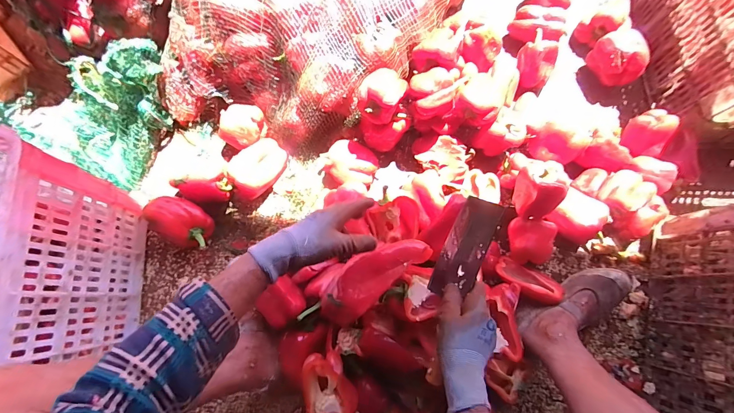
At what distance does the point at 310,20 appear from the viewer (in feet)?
1.975

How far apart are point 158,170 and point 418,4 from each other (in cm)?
65.0

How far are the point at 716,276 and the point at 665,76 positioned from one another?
45.8 centimetres

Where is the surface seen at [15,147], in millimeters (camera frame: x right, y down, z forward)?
(-458, -77, 431)

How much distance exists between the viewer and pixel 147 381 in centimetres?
27.2

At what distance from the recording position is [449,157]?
2.236 ft

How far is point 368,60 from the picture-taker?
0.631 m

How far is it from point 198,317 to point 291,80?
1.563 ft

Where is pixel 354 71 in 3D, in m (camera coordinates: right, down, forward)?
(-0.024, -0.256, 0.626)

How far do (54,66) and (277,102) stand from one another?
0.640 meters

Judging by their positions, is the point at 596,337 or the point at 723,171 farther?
the point at 723,171

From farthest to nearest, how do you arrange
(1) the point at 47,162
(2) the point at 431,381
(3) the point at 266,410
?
1. (3) the point at 266,410
2. (1) the point at 47,162
3. (2) the point at 431,381

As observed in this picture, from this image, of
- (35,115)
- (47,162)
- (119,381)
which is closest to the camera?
(119,381)

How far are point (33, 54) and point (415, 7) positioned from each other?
3.094 feet

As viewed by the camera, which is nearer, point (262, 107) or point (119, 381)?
point (119, 381)

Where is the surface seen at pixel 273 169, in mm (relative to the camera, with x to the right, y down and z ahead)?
(-188, -73, 662)

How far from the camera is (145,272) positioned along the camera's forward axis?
2.216 ft

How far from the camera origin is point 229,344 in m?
0.344

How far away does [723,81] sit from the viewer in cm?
60.1

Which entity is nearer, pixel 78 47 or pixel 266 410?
pixel 266 410

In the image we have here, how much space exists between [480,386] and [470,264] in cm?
14.6

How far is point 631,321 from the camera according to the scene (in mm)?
658

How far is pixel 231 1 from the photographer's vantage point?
60.3 centimetres
